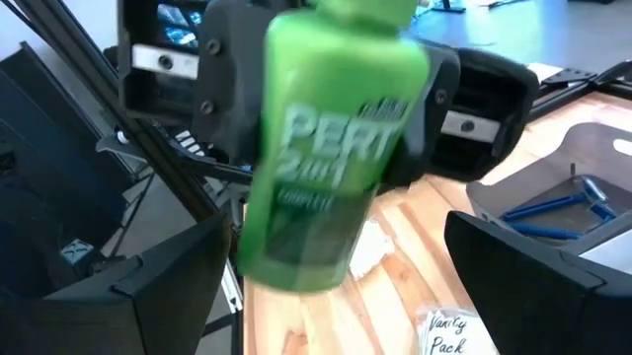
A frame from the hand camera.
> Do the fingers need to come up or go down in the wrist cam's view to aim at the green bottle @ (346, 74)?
Up.
